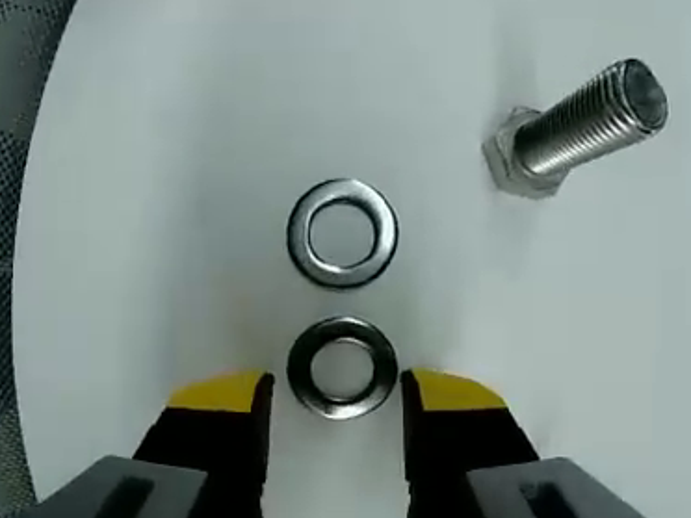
Taking the washer at 329,194 as reference, the small metal bolt at 615,112 appears on the right side in the photo.
the small metal bolt at 615,112 is the destination; in depth from the camera, the washer at 329,194 goes closer
The way the washer at 329,194 must go, vertically in the frame, to land at the small metal bolt at 615,112 is up.
